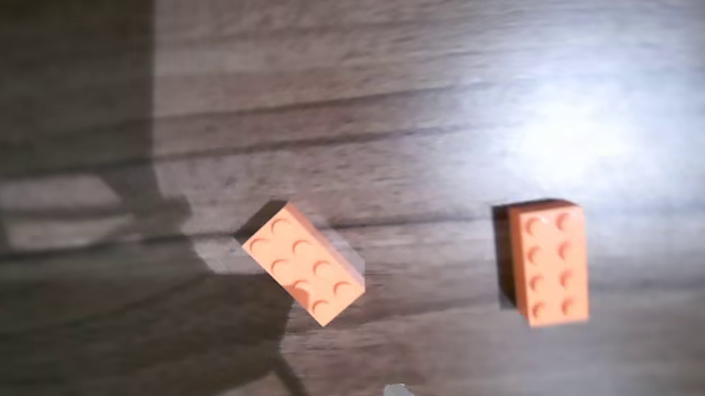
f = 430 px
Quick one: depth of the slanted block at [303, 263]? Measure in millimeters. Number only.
115
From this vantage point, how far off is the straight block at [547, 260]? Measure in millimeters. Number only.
113
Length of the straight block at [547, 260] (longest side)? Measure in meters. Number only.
0.03
